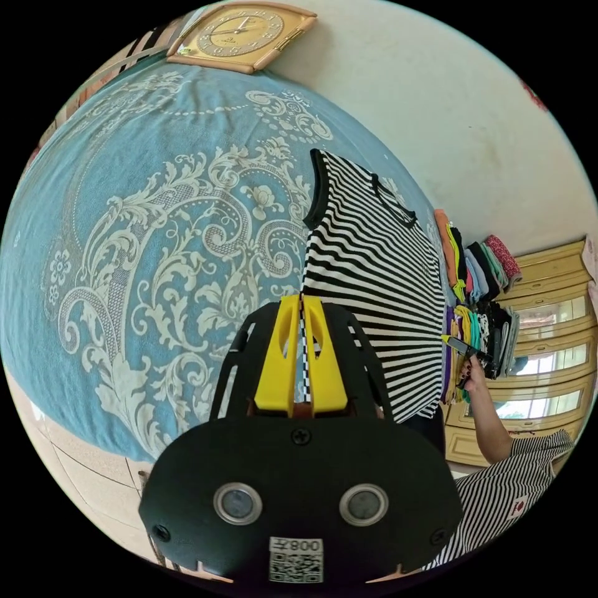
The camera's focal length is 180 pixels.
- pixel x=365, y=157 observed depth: 464 mm
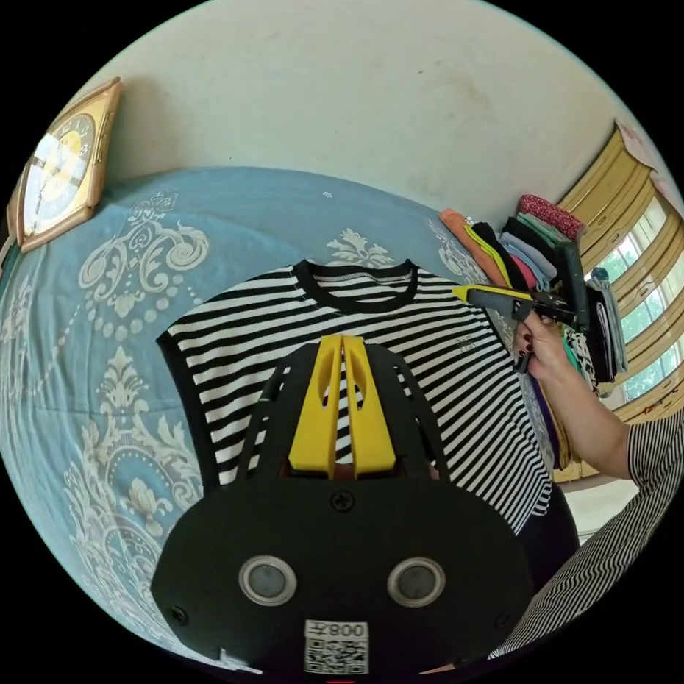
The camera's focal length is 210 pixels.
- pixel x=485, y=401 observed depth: 367 mm
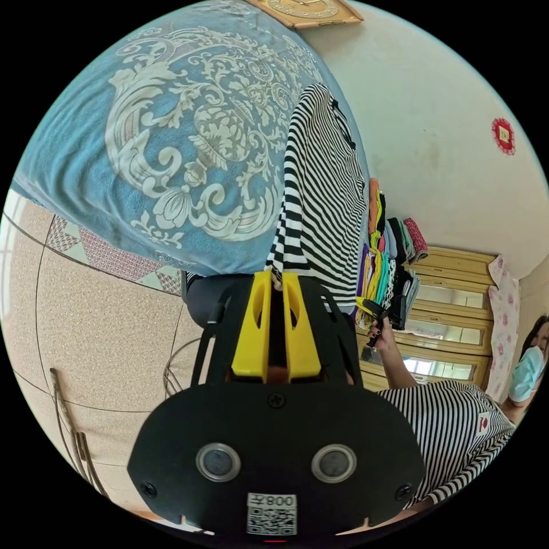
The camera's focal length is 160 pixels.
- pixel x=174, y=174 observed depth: 110 mm
